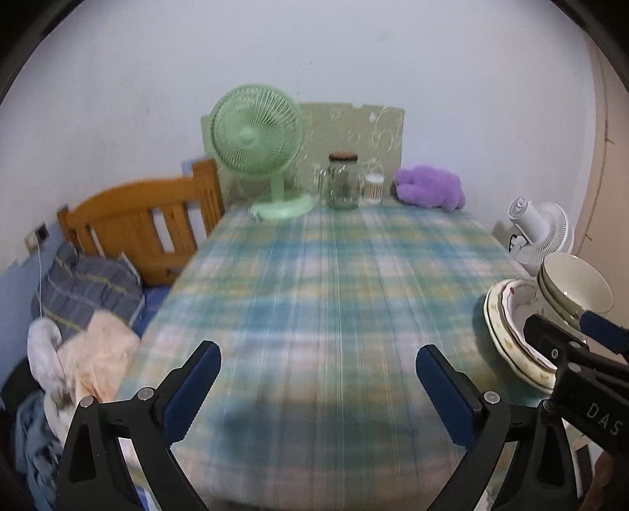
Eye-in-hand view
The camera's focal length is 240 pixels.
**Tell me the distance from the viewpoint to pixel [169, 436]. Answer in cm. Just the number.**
5.3

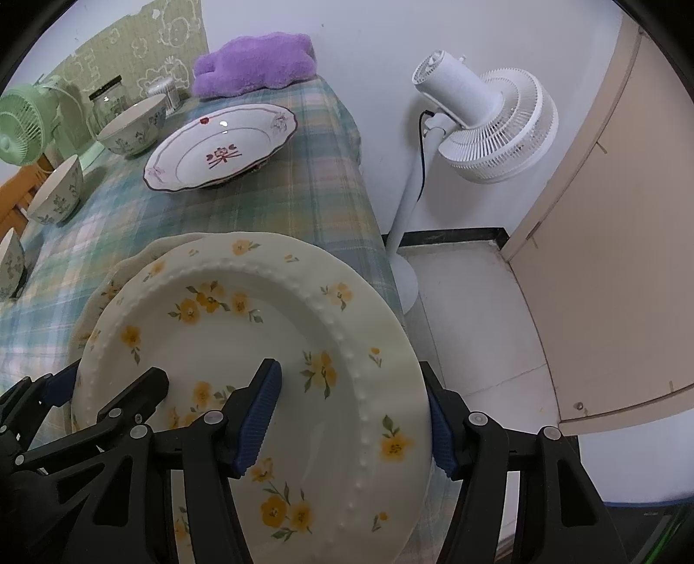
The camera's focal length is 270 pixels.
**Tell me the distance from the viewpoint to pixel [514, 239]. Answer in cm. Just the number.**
97.9

